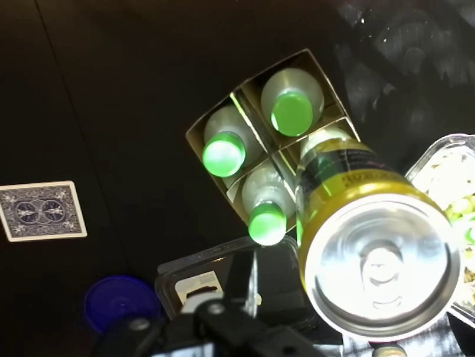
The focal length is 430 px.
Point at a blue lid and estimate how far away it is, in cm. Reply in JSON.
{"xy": [121, 297], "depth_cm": 50.8}
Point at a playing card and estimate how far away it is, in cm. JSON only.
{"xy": [37, 205], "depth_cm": 47.4}
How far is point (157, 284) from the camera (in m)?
0.50
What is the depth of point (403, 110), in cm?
42.9
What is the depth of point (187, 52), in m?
0.41
